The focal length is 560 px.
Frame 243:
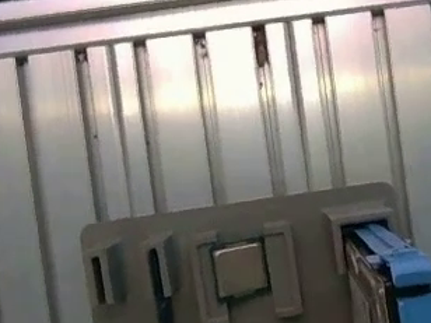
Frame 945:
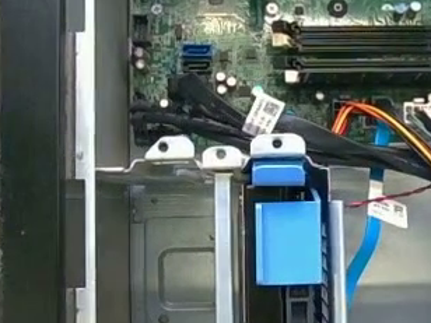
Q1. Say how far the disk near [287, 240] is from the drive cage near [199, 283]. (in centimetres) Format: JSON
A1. {"answer_cm": 16.5}

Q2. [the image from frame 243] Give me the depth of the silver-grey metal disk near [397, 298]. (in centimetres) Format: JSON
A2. {"answer_cm": 20.5}

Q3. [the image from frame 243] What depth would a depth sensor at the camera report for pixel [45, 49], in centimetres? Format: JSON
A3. {"answer_cm": 38.5}

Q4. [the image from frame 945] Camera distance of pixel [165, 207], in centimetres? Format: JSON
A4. {"answer_cm": 33.4}

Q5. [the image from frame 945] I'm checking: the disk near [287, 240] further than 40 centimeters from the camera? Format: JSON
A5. {"answer": false}

